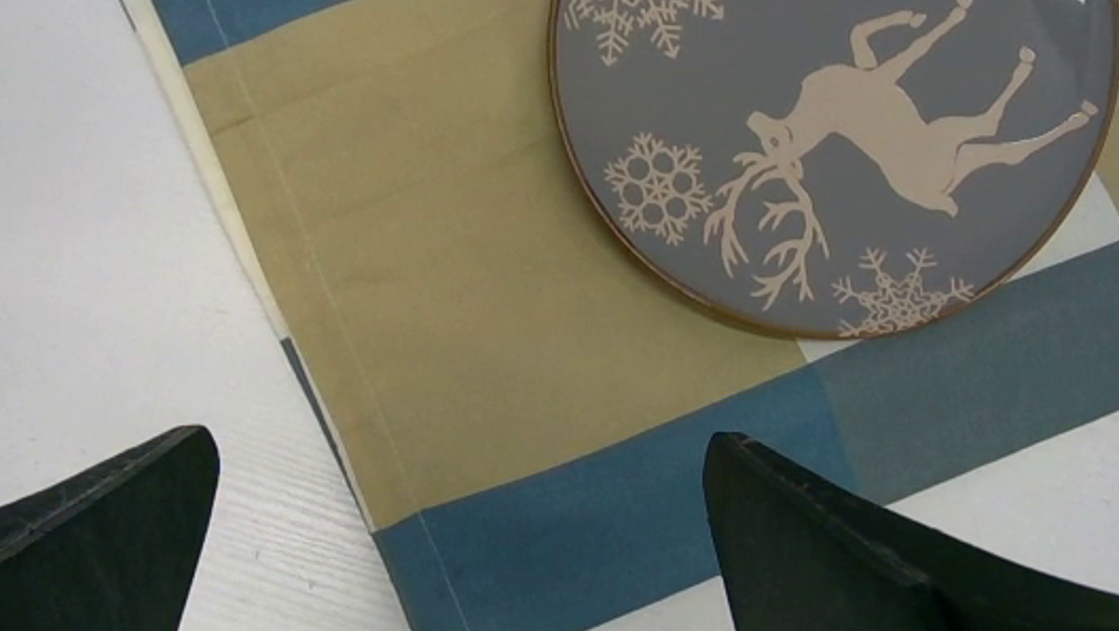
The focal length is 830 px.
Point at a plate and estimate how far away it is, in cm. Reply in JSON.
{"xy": [834, 43], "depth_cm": 31.6}
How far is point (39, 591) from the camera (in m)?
0.092
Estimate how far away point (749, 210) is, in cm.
31.5
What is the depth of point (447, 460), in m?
0.319
